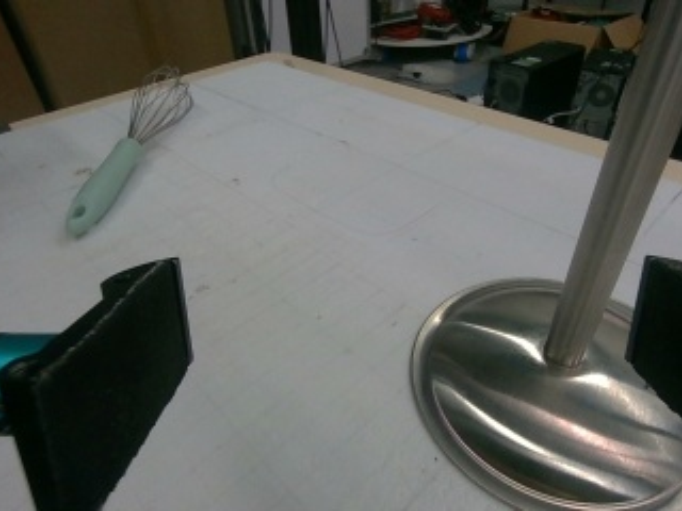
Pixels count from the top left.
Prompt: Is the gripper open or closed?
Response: The gripper is open.

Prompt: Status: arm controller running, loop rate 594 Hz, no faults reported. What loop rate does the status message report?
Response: 594 Hz

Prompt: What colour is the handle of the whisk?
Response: Pale green

Prompt: Which is closer to the camera if you compare the point at [527, 411] and the whisk at [122, 160]?
Response: point at [527, 411]

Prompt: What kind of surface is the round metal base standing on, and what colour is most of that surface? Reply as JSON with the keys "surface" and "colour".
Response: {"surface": "table", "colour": "white"}

